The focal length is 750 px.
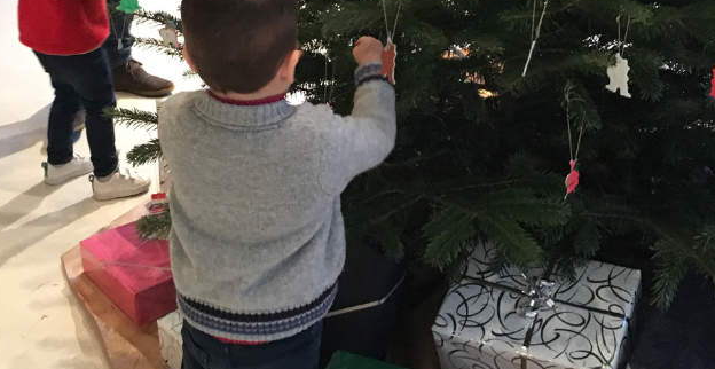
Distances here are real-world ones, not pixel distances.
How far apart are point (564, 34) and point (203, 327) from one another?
639mm

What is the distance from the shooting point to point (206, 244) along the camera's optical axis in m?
0.93

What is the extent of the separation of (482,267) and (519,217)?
0.33m

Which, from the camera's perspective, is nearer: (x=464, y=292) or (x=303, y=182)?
(x=303, y=182)

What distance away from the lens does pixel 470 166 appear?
1.21 metres

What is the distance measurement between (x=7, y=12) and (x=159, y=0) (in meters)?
0.63

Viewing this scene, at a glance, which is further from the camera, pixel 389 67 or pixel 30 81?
pixel 30 81

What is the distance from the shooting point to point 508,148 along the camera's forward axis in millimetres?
1273

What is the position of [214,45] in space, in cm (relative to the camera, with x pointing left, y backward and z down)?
(16, -81, -15)

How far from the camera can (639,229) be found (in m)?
1.16

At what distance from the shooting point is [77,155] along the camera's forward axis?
2014mm

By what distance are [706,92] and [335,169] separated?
0.63 m

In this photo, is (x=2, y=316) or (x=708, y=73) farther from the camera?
(x=2, y=316)

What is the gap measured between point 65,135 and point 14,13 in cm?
147

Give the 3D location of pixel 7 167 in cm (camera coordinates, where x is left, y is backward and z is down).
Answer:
(96, -201, -5)

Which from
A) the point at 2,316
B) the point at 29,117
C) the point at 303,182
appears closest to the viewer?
the point at 303,182

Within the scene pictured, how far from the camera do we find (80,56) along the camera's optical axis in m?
1.73

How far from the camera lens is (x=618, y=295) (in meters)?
1.20

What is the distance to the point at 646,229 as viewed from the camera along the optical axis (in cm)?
113

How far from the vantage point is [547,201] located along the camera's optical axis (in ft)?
3.14

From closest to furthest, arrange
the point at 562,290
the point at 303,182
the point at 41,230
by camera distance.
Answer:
1. the point at 303,182
2. the point at 562,290
3. the point at 41,230

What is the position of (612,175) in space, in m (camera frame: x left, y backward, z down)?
(-0.43, -1.29, -0.01)

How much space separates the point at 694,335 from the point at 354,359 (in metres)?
0.52
